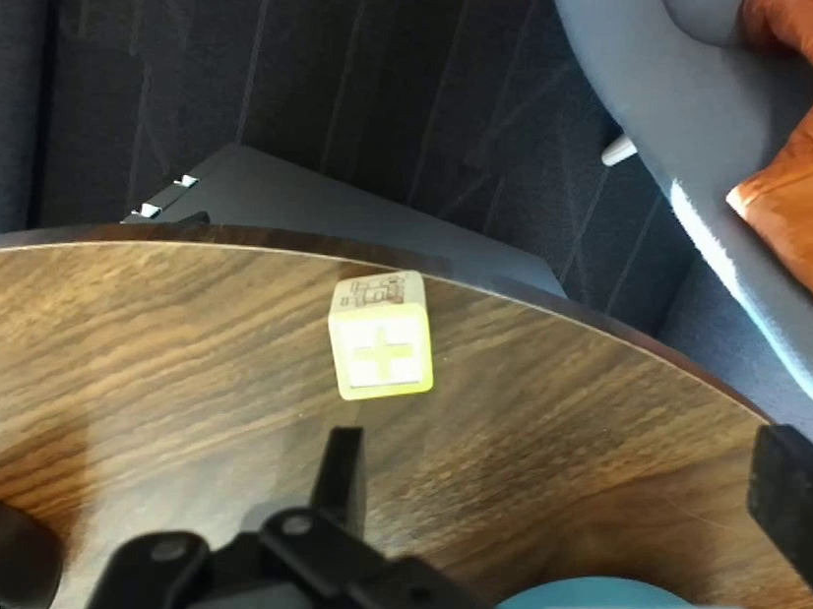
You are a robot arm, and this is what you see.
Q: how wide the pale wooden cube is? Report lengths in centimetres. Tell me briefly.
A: Just about 3.0 cm.
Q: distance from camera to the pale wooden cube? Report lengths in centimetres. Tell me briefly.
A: Somewhere near 21.9 cm.
